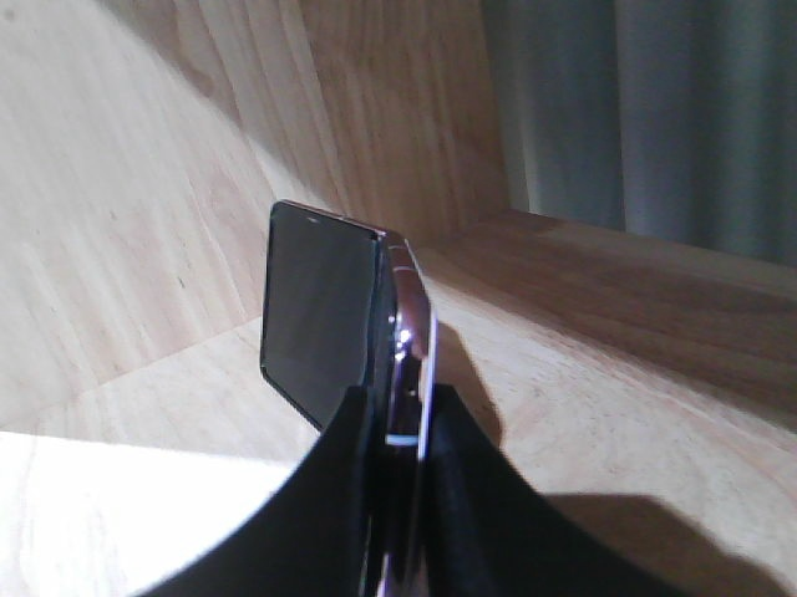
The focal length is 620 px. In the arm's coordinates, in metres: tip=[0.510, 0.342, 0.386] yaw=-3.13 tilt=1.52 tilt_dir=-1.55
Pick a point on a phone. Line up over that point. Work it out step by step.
Phone: at (326, 311)
Going straight down, the gripper lands at: (400, 433)
Offset right in the image ~ -0.026 m
Offset up in the image ~ 0.085 m
Image right, in the arm's axes = (cos(yaw), sin(yaw)) = (cos(-3.13), sin(-3.13)) = (-1.000, -0.012)
Image up, in the arm's axes = (-sin(yaw), cos(yaw)) = (0.012, -1.000)
Move = offset right * image right + offset up * image up = -0.026 * (-1.000, -0.012) + 0.085 * (0.012, -1.000) = (0.027, -0.085) m
Goal = tip + move = (0.510, 0.342) + (0.027, -0.085) = (0.537, 0.257) m
Length of the move = sqrt(0.027**2 + (-0.085)**2) = 0.089 m
Already lined up (within 0.02 m)? 0.089 >= 0.02, so no
